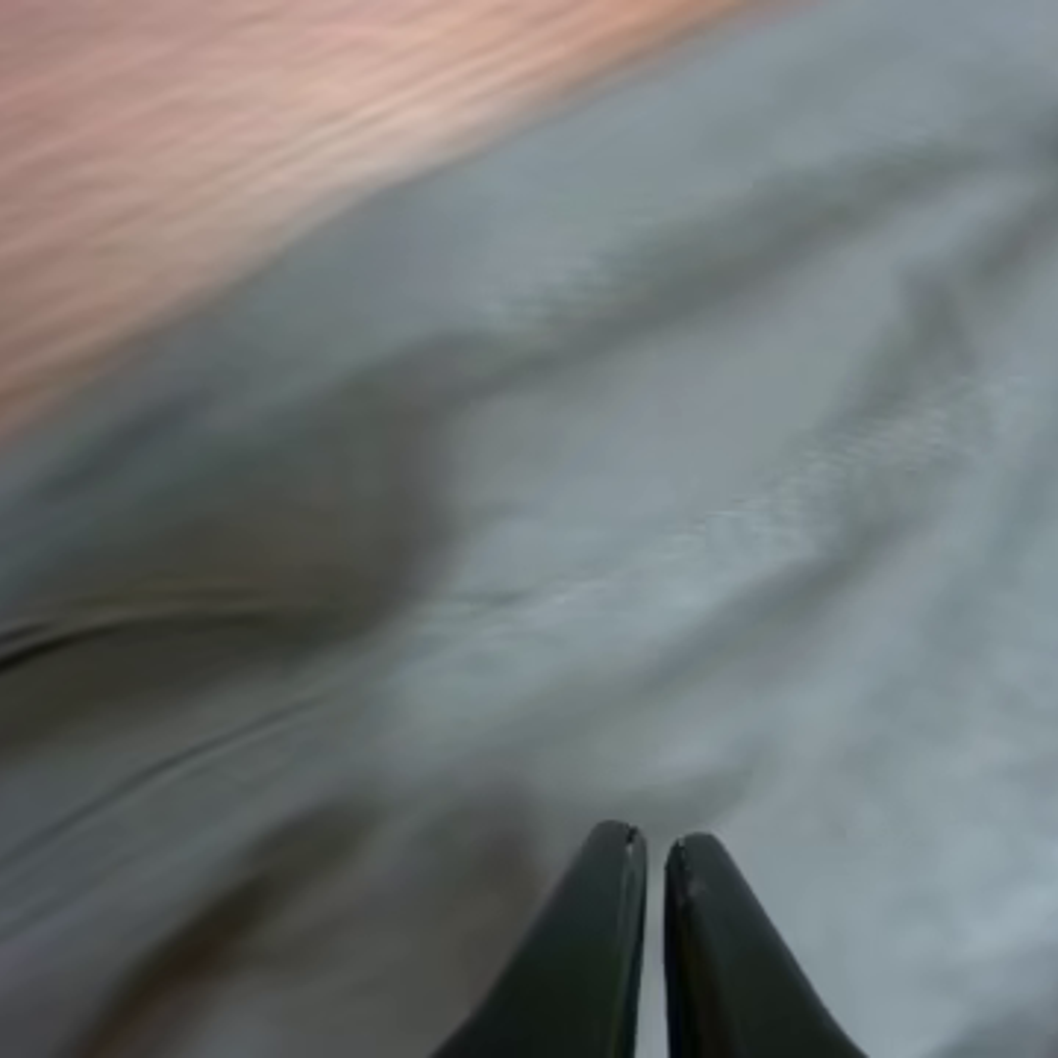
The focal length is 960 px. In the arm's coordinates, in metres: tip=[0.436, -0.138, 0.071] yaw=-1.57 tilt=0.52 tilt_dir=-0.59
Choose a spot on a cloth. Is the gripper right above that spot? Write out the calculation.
Cloth: pixel (877, 471)
Spot straight below the gripper: (521, 703)
Offset right in the picture ~ 0.071 m
Offset up in the picture ~ 0.043 m
Picture right, in the arm's axes = (cos(yaw), sin(yaw)) = (cos(-1.57), sin(-1.57)) = (0.001, -1.000)
Picture up, in the arm's axes = (-sin(yaw), cos(yaw)) = (1.000, 0.001)
Move = offset right * picture right + offset up * picture up = 0.071 * (0.001, -1.000) + 0.043 * (1.000, 0.001) = (0.043, -0.071) m
Target = tip + move = (0.436, -0.138) + (0.043, -0.071) = (0.479, -0.209) m
Distance to move = sqrt(0.043**2 + (-0.071)**2) = 0.083 m
Lined up (within 0.02 m)? 0.083 >= 0.02, so no
